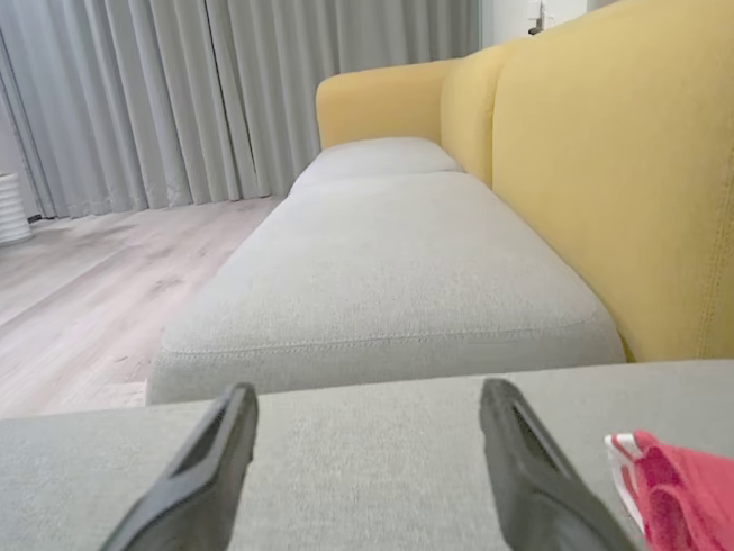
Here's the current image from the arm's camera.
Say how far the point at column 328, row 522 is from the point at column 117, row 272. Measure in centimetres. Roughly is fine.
226 cm

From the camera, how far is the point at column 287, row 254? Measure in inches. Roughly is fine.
33 in

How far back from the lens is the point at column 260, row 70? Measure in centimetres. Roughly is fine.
353 cm

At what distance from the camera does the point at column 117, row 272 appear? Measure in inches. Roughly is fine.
90 in

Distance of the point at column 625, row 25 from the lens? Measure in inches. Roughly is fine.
29 in

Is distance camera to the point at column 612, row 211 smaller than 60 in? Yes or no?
yes

